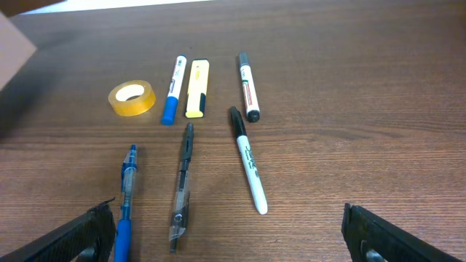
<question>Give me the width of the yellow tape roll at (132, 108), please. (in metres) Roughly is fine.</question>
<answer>Roughly 0.06 metres.</answer>
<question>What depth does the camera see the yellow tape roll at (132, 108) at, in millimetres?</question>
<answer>Roughly 303 millimetres.</answer>
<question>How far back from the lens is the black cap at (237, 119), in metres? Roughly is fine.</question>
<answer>Roughly 0.28 metres.</answer>
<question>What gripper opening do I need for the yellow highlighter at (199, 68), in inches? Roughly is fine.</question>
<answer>Roughly 1 inch.</answer>
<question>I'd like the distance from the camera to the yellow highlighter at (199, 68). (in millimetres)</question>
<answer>Roughly 346 millimetres.</answer>
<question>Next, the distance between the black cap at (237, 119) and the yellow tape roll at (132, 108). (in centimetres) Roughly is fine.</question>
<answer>Roughly 14 centimetres.</answer>
